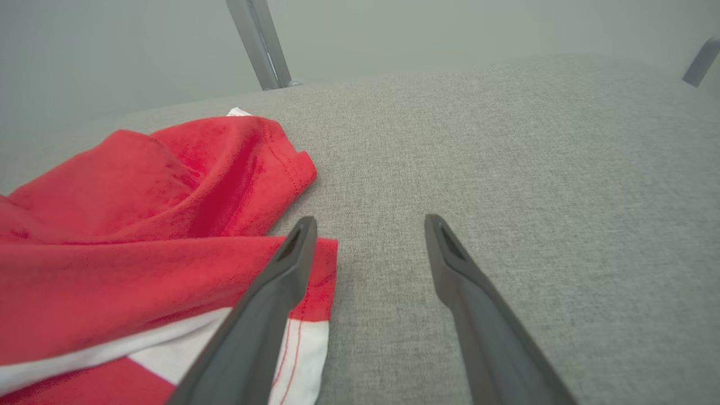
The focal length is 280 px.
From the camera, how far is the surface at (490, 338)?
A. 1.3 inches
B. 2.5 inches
B
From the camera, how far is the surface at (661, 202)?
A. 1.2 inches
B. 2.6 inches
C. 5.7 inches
C
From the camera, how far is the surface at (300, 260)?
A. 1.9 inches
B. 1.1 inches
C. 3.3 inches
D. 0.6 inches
C
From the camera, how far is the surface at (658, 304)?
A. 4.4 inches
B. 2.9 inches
A
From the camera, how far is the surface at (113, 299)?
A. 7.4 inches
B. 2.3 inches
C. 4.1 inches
C
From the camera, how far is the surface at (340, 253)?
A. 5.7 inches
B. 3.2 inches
A
